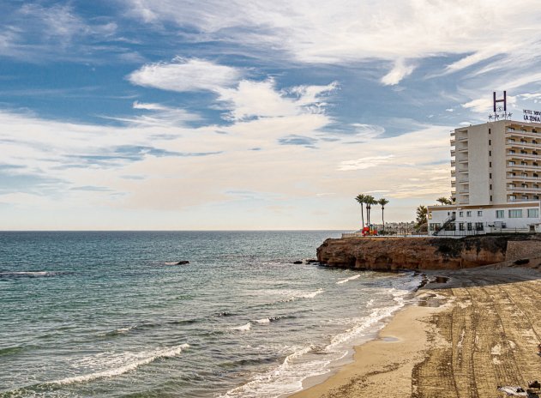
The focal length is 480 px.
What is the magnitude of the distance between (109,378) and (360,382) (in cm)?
1175

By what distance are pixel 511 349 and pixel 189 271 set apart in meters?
60.0

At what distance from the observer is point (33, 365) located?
992 inches

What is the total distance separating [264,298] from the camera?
47344mm

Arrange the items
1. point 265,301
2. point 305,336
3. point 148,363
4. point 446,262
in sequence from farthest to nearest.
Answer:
point 446,262
point 265,301
point 305,336
point 148,363

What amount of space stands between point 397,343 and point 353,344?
248 centimetres

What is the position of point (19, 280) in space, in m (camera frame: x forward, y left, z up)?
(66.38, 34.82, -11.23)

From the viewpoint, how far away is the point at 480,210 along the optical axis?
7925 cm

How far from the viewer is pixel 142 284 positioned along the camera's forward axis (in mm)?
60062

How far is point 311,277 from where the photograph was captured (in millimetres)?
67375

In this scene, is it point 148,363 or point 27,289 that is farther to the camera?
point 27,289

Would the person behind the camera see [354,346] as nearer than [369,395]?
No

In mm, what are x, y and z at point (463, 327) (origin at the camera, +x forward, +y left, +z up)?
(29328, -11816, -7851)

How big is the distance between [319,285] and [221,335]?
1103 inches

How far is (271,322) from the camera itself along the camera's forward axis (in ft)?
116

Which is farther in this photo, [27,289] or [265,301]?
[27,289]

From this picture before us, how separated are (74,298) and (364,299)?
95.2ft

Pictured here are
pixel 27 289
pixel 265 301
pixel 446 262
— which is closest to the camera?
pixel 265 301

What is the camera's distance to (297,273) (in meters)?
74.2

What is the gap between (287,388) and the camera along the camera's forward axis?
67.9 ft

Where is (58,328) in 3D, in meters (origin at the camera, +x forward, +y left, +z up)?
(33.84, 14.97, -9.18)

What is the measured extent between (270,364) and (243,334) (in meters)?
7.00

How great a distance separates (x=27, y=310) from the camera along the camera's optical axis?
41.8m
